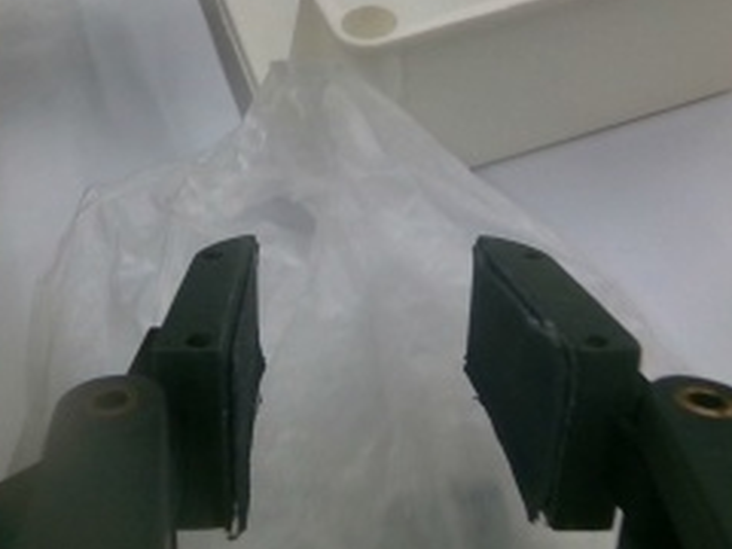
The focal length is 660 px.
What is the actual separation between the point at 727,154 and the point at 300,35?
16.8 centimetres

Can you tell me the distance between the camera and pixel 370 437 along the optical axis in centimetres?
18.9

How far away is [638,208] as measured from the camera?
0.24 metres

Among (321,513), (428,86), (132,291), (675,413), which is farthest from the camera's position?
(132,291)

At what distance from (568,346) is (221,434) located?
4.0 centimetres

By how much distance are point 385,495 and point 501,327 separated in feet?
0.33

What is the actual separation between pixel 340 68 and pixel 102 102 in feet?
0.49

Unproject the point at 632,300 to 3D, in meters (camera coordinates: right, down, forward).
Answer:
(0.086, 0.008, 0.225)

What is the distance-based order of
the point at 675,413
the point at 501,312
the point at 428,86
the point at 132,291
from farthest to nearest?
the point at 132,291
the point at 428,86
the point at 501,312
the point at 675,413

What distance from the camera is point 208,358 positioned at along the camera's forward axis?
0.07m

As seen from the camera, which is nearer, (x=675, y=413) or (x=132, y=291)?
(x=675, y=413)

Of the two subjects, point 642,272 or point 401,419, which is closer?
point 401,419

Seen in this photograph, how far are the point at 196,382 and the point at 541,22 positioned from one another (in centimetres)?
16.4

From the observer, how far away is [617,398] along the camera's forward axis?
0.08 metres

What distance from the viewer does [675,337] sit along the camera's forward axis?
0.22 metres

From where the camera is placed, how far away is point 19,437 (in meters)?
0.20

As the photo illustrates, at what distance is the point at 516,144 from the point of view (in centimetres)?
25.0

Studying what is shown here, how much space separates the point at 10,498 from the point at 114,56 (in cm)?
28.7

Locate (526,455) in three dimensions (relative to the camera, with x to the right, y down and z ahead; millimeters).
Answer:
(20, 23, 89)

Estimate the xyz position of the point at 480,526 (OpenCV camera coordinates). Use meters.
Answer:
(0.029, 0.066, 0.178)

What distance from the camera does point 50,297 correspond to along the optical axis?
0.736 feet

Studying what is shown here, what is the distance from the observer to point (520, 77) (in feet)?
0.70

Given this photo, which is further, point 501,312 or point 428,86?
point 428,86
